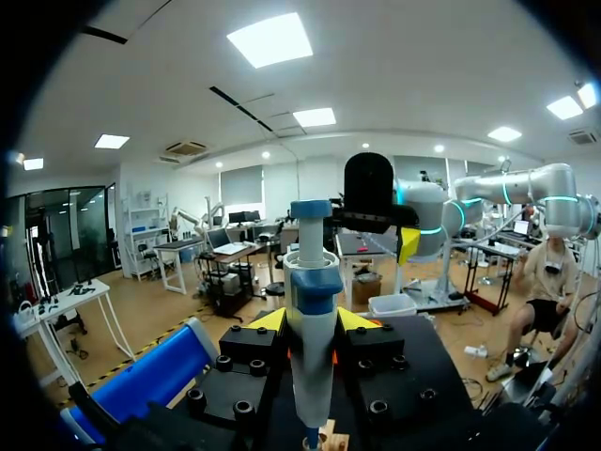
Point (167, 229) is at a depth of 13.1 ft.
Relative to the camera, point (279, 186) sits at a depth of 17.9 ft.
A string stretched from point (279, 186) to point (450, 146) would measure 15.1 ft.
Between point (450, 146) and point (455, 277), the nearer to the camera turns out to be point (455, 277).
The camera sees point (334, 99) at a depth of 7.2 ft.
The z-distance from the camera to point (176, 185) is 14.4 ft.
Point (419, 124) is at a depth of 9.0 ft.
